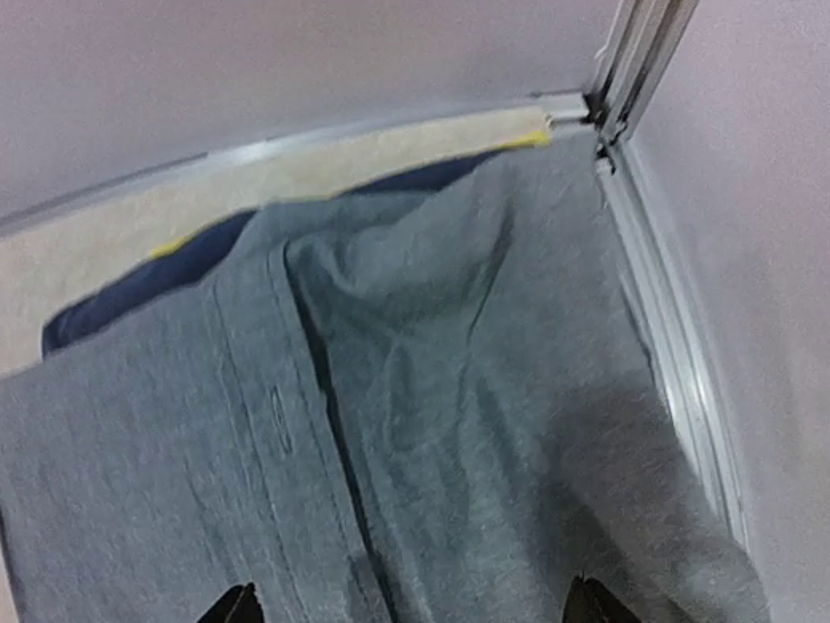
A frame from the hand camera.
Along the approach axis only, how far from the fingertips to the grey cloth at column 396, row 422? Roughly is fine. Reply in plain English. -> Something like 0.08 meters.
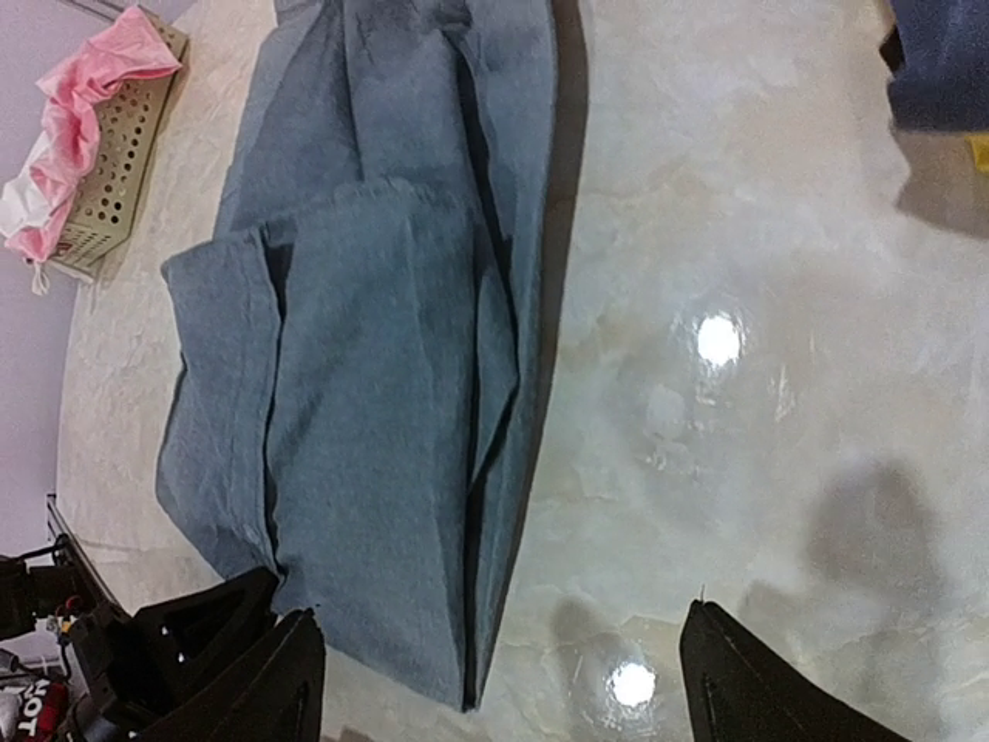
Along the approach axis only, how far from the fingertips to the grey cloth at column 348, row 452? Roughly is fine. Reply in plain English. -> Something like 0.11 meters.
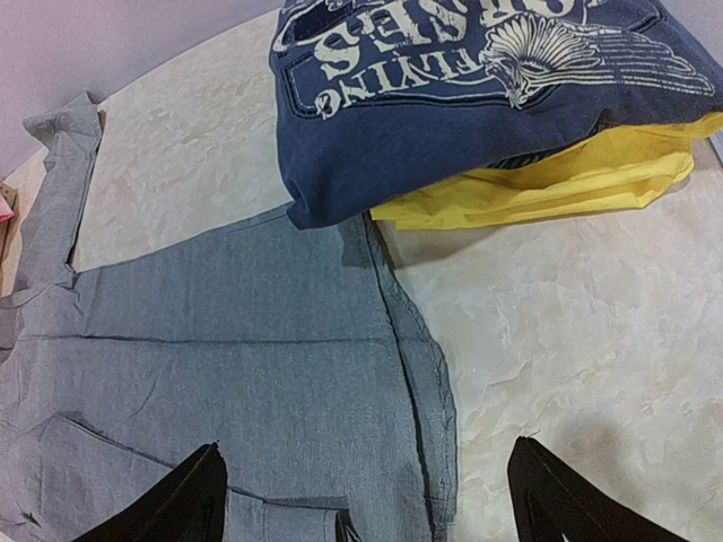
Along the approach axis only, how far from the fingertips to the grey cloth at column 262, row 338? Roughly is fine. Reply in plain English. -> Something like 0.15 meters.
